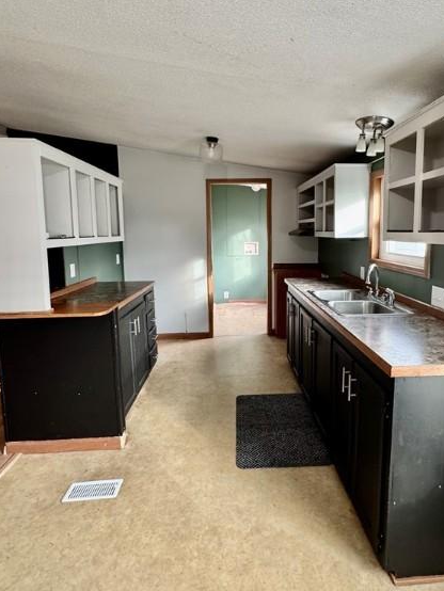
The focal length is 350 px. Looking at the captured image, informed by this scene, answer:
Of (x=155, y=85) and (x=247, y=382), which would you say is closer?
(x=155, y=85)

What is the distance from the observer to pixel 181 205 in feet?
15.8

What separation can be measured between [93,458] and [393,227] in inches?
99.3

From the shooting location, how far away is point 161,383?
3697mm

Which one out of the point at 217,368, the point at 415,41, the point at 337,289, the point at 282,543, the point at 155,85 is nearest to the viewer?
the point at 415,41

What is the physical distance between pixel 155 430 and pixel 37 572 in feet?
3.80

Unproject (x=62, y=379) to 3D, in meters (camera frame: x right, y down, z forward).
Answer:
(-1.08, 0.56, 2.59)

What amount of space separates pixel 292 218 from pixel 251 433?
3148 millimetres

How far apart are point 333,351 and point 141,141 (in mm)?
3373

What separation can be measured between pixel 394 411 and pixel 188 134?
3118mm

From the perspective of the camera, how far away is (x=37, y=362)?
2.56 meters

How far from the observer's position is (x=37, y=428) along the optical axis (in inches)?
105

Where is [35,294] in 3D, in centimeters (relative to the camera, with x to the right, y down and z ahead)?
(-120, -2, 244)

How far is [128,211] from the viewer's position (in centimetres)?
482

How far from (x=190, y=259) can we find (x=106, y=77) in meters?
2.89

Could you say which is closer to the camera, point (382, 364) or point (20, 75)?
point (382, 364)

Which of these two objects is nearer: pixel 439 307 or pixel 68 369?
pixel 439 307

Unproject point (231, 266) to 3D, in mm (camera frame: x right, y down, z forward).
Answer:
(207, -608, 6945)

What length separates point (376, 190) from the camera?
9.80ft

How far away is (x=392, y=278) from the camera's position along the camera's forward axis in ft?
8.97

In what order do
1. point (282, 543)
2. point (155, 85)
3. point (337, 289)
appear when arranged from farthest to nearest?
point (337, 289) → point (155, 85) → point (282, 543)

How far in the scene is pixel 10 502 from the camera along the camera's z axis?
87.9 inches

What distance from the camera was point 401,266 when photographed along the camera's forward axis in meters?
2.55
